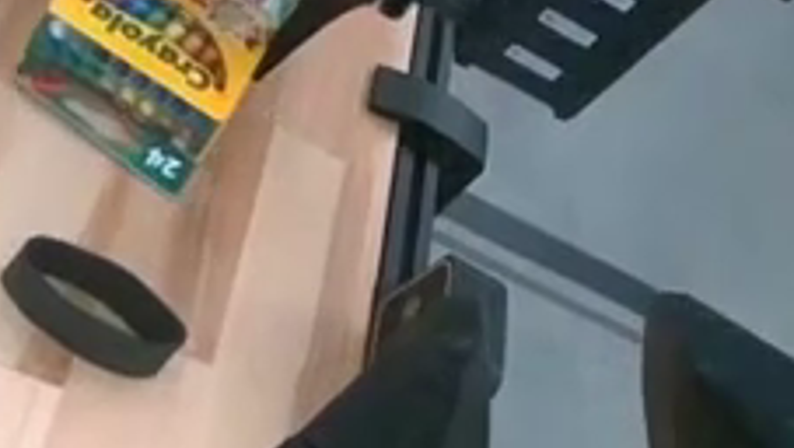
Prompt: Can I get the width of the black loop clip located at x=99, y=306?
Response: My estimate is 2.9 centimetres.

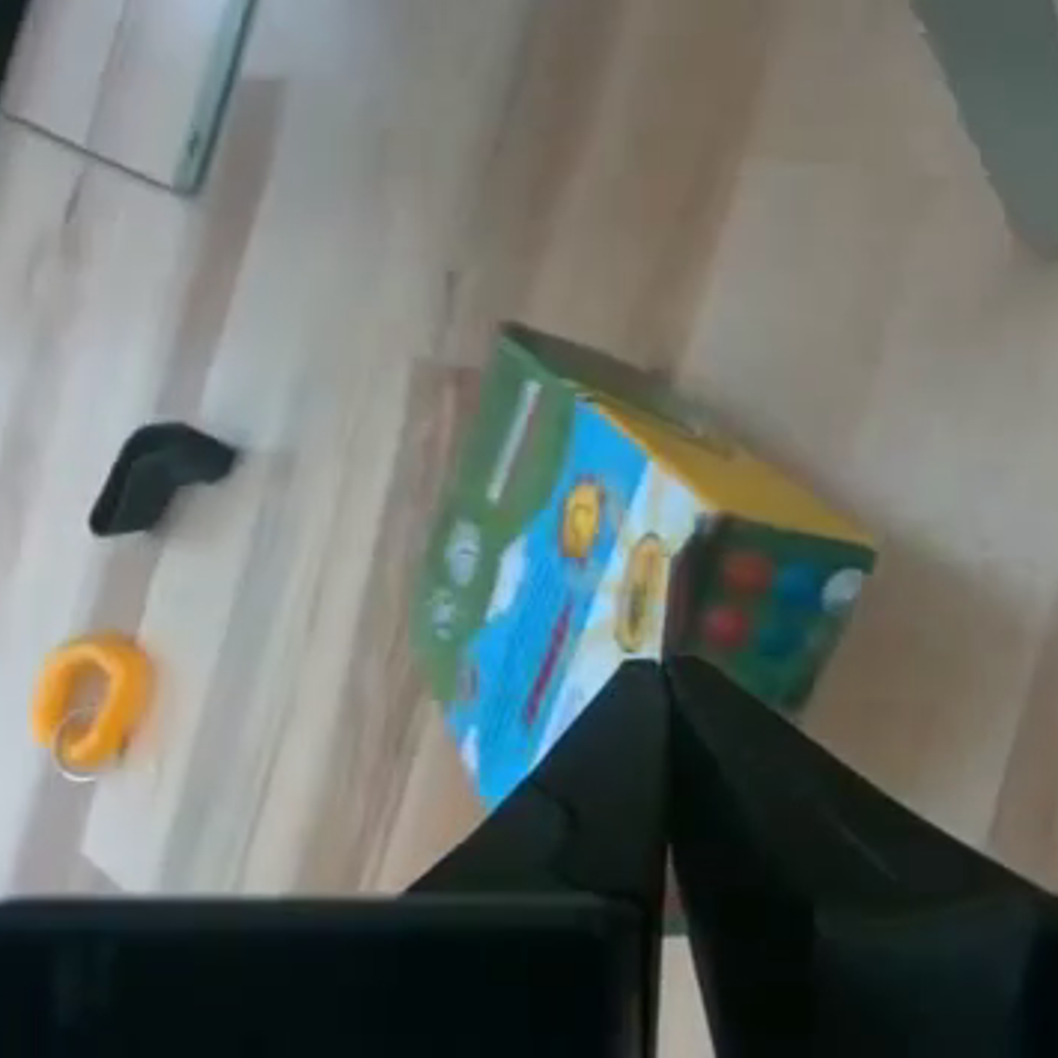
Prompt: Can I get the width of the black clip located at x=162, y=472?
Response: My estimate is 2.3 centimetres.

